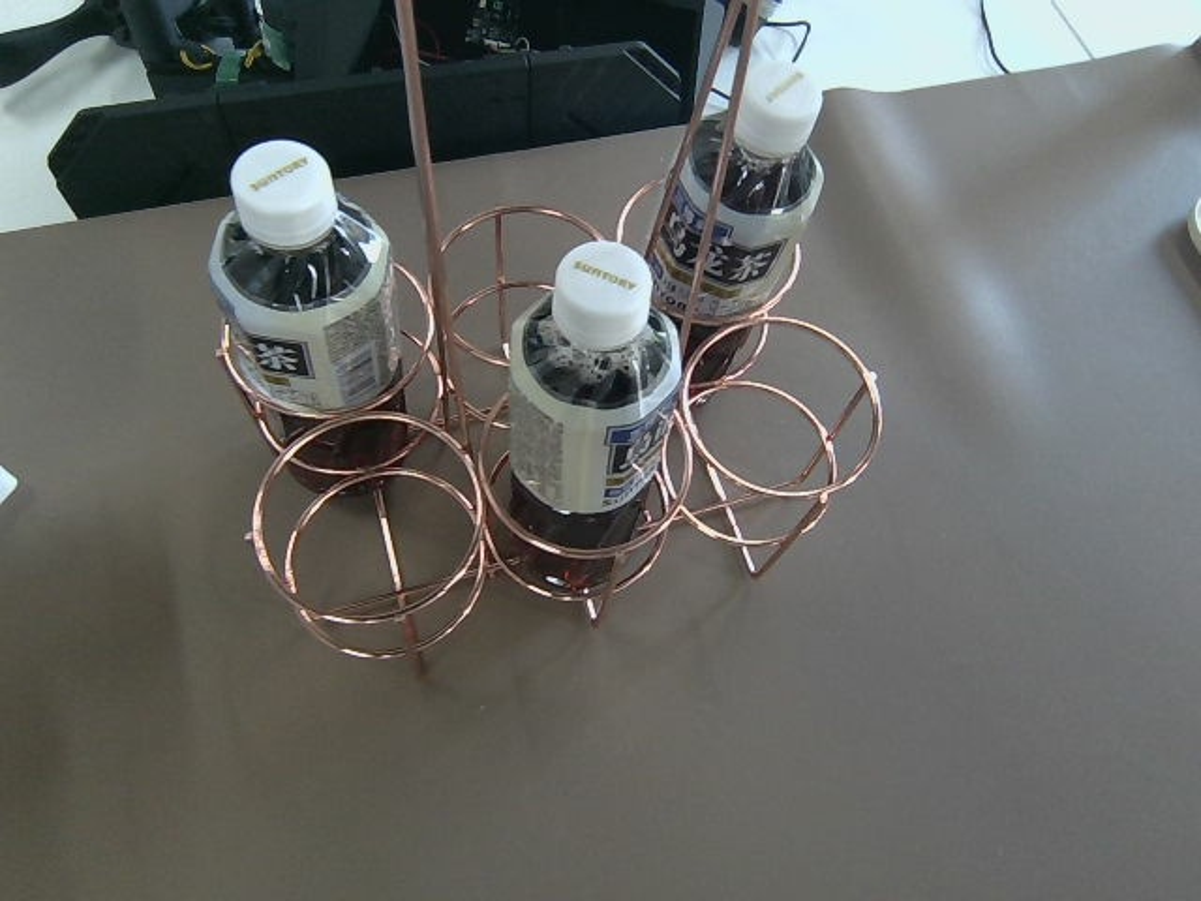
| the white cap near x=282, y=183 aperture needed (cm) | 3.0 |
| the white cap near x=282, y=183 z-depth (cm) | 27.3 |
